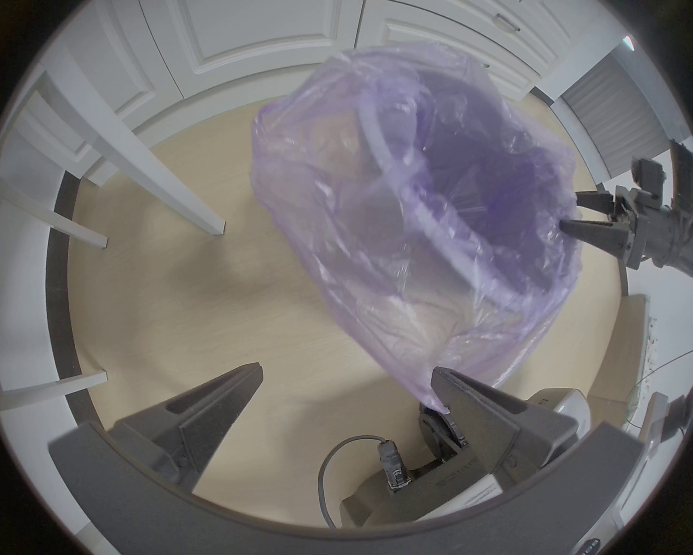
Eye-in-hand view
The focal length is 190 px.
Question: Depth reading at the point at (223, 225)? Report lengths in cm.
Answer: 28.8 centimeters.

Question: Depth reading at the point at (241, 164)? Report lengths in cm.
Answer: 31.5 centimeters.

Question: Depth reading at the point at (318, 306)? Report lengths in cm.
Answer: 30.0 centimeters.

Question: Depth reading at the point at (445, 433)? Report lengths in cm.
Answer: 19.9 centimeters.

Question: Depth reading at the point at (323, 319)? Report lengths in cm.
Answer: 29.8 centimeters.

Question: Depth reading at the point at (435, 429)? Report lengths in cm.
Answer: 22.1 centimeters.

